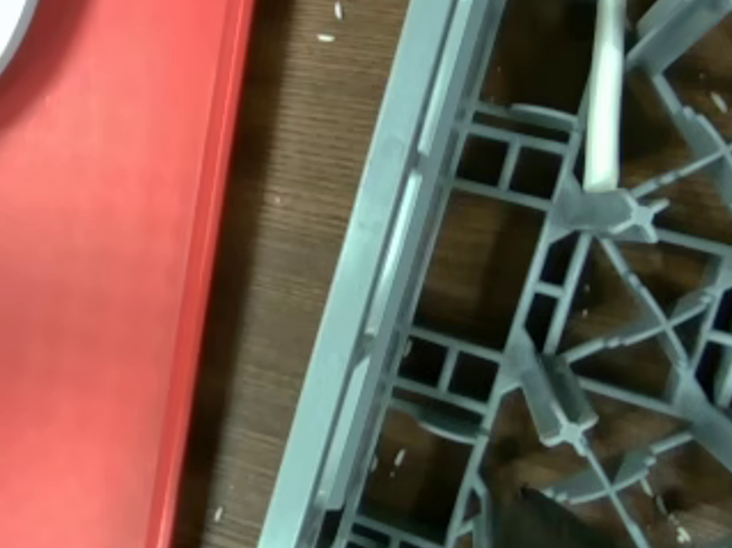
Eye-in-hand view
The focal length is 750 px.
What's the z-distance of pixel (221, 230) from the camera in mm? No need to be exact.
roughly 286 mm
Figure out whether pixel (145, 322) or pixel (556, 310) is nearer the camera.
pixel (556, 310)
Let me know the depth of pixel (460, 296). In mm, please. No need to be exact.
roughly 269 mm
Pixel (221, 230) from pixel (145, 322), distance in mm? No need to be exact.
roughly 49 mm
Could you check if pixel (203, 546) is closer to the camera than 200 mm?
no
closest to cam between pixel (352, 395) and pixel (604, 464)?
pixel (352, 395)
